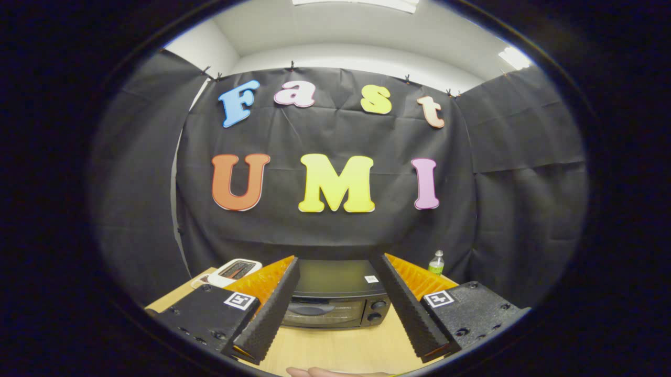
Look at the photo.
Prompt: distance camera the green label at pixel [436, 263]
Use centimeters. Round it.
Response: It's about 50 cm away.

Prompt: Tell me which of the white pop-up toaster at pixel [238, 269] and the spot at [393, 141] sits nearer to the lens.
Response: Looks like the white pop-up toaster at pixel [238, 269].

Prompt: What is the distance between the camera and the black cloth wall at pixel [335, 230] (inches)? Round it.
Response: It's roughly 29 in from the lens.

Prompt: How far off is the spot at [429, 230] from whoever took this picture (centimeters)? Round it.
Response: 80 cm, roughly.

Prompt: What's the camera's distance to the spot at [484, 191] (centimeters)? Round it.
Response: Around 77 cm.

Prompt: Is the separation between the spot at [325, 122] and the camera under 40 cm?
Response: no

